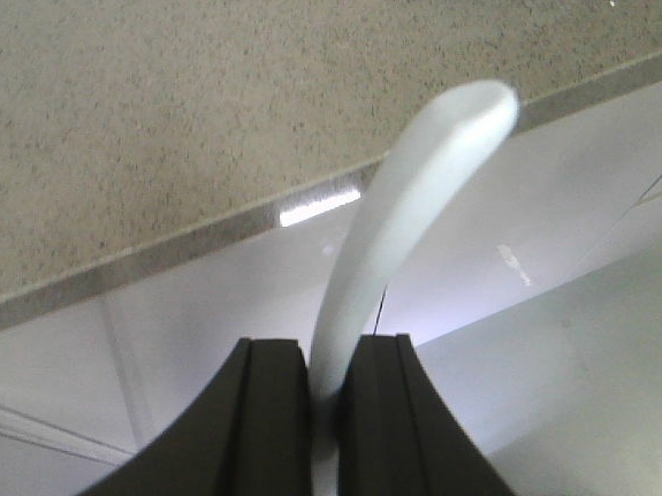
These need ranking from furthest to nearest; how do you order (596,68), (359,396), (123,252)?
(596,68) → (123,252) → (359,396)

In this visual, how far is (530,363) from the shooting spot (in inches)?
44.66

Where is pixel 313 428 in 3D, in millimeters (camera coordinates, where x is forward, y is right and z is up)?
(101, -3, -32)

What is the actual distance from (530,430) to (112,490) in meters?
1.144

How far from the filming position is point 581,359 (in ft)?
3.756

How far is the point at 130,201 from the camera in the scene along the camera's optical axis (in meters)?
0.380

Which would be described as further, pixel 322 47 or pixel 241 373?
pixel 322 47

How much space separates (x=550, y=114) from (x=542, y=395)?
2.647ft

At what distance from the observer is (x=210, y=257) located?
414mm

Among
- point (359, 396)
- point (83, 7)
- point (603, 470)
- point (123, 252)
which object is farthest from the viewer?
point (603, 470)

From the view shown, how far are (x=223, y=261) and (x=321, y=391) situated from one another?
0.341 meters

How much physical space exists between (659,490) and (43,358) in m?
1.084

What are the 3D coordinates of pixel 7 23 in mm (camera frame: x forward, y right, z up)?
(456, -264, 183)

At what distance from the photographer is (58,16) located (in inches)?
18.05

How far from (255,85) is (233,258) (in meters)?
0.132

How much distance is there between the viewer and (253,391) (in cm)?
9.4

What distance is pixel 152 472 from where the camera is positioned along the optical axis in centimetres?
7.1

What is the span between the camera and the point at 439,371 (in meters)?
1.125

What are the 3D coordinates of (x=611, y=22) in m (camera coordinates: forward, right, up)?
(0.446, 0.220, 0.177)

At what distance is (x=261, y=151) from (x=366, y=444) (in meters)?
0.337

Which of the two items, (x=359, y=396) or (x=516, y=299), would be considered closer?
(x=359, y=396)

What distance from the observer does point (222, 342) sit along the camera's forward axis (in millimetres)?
593
